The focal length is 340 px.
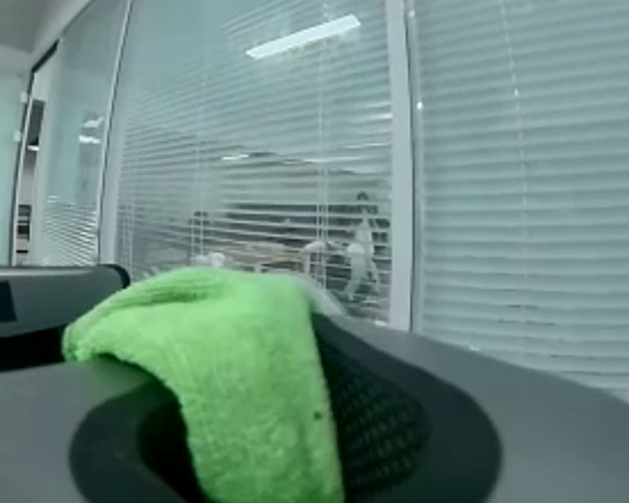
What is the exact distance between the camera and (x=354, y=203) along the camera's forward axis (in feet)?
1.959

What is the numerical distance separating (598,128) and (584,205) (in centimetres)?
10.6

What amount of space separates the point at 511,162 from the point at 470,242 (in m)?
0.130

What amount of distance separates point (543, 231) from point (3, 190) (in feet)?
11.096

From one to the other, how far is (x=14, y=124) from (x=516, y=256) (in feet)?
11.162

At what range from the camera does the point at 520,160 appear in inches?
17.37

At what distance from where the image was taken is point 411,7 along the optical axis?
1.582ft

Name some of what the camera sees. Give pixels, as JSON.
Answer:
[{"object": "green cloth", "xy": [256, 422]}]

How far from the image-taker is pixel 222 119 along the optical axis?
76.9 cm

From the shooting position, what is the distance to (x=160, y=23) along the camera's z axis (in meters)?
0.907

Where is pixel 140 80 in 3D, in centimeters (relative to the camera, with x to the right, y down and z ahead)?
(-60.0, -55.4, 98.3)

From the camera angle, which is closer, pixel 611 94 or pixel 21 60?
pixel 611 94

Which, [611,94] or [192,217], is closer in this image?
[611,94]

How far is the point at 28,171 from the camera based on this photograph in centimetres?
230.0

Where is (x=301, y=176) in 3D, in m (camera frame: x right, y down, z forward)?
(-0.023, -0.143, 0.652)

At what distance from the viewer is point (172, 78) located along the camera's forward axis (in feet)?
2.885

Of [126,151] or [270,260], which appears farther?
[126,151]

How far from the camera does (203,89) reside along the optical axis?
2.625ft
